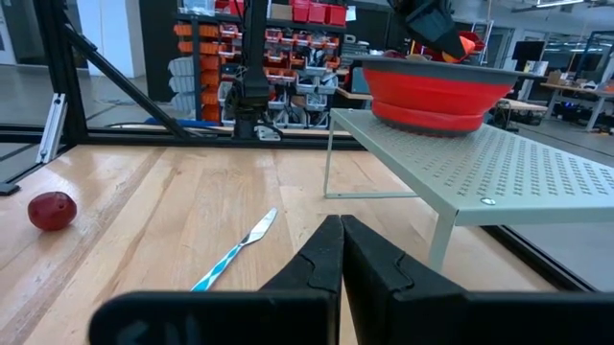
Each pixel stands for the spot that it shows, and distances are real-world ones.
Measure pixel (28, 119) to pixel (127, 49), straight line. It's about 2.27 m.
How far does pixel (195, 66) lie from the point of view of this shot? 2.67 m or so.
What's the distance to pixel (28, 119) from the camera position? Roughly 2.66 m.
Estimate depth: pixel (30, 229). About 0.38 m from the camera.
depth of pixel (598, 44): Pixel (598, 44) sits about 4.75 m away.
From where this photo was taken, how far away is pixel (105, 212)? 0.43 m, roughly.
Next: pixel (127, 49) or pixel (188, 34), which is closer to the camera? Pixel (188, 34), it seems.
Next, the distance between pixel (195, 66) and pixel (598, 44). Close to 5.96 m.
